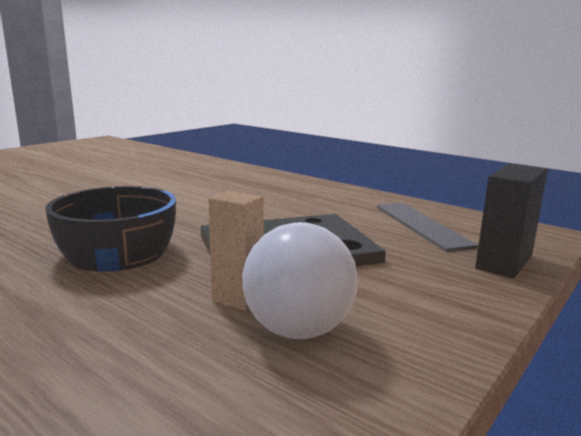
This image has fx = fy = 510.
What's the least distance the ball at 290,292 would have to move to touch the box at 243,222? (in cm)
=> 0.6
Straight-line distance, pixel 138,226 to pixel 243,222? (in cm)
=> 10.3
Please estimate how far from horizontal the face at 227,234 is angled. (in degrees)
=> 90
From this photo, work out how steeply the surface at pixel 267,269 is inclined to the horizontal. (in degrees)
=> 62
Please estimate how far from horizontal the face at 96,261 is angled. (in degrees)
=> 67
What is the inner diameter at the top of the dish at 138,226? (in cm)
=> 8.9
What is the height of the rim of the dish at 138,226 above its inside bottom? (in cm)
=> 3.7
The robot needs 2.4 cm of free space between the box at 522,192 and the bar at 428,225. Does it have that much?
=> no
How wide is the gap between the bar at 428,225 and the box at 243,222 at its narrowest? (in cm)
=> 17.5
